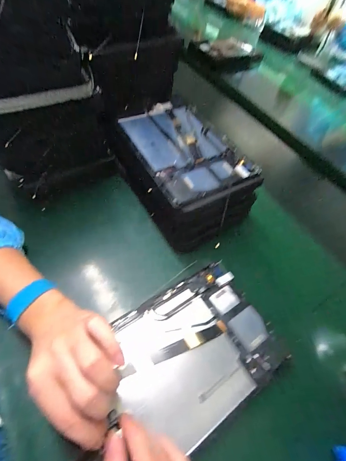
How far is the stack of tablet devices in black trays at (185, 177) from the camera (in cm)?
40.8
